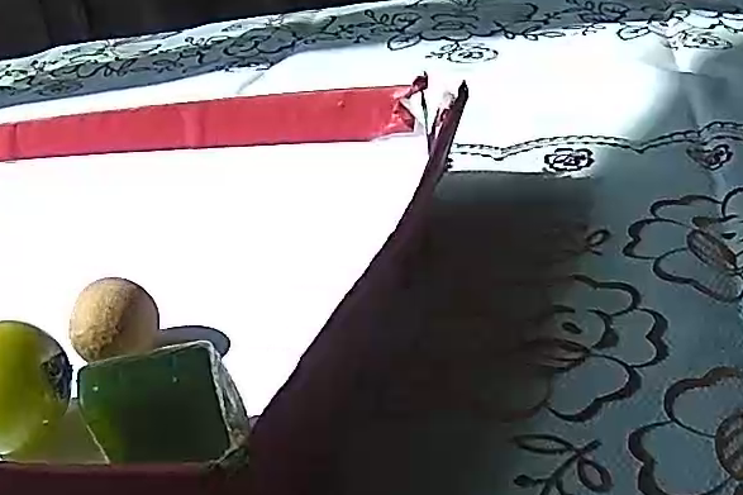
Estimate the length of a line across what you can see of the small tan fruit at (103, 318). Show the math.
True size ≈ 2.5 cm
Edges: (68, 325), (158, 308)
Size in pixels = sqrt((158 - 68)^2 + (325 - 308)^2) = 92 px
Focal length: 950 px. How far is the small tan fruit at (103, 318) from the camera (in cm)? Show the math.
Depth = focal length * true size / size in pixels = 950 * 2.5 / 92 = 25.8 cm
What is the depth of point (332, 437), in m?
0.22
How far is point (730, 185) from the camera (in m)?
0.30
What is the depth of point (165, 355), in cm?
20.9
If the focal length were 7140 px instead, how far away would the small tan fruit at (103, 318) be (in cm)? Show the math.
Depth = focal length * true size / size in pixels = 7140 * 2.5 / 92 = 194.0 cm
